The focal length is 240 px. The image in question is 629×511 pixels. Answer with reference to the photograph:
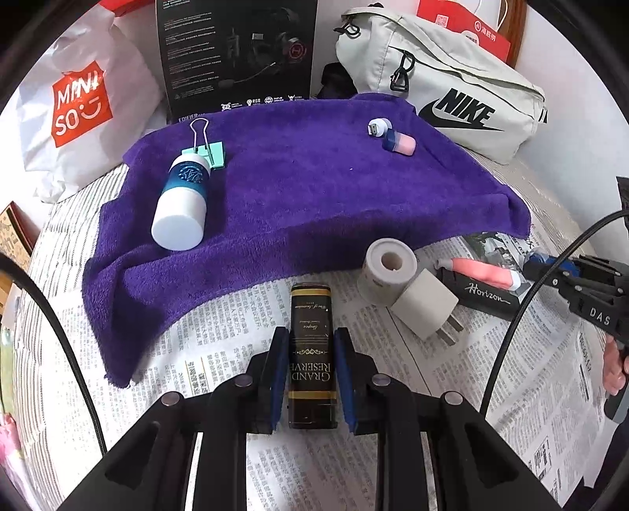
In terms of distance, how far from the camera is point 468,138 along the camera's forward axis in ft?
0.894

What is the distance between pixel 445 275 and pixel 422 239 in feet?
0.102

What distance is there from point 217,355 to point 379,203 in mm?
161

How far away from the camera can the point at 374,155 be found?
22.8 cm

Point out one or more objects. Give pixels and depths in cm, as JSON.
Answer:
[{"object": "newspaper", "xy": [235, 322], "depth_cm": 13.1}, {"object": "purple towel", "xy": [294, 189], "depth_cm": 18.8}, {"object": "white roll", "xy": [387, 275], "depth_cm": 11.9}, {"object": "white-and-blue bottle", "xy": [181, 204], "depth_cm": 13.1}, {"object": "white charger", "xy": [427, 309], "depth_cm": 11.5}, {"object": "pink-and-blue case", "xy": [399, 144], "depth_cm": 22.3}]

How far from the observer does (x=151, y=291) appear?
107 mm

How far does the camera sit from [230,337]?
0.127 m

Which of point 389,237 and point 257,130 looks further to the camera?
point 257,130

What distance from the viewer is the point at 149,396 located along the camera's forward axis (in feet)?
0.333

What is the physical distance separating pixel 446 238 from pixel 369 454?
163mm

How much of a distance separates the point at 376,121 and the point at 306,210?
17.1 cm

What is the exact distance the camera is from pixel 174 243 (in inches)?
5.52

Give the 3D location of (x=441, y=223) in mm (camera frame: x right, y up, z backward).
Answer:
(92, 35, -150)

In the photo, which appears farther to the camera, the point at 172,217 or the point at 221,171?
the point at 221,171

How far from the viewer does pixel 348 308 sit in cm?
14.0

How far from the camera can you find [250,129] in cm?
23.2

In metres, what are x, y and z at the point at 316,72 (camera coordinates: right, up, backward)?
(0.010, 0.369, -0.333)

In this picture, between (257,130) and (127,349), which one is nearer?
(127,349)
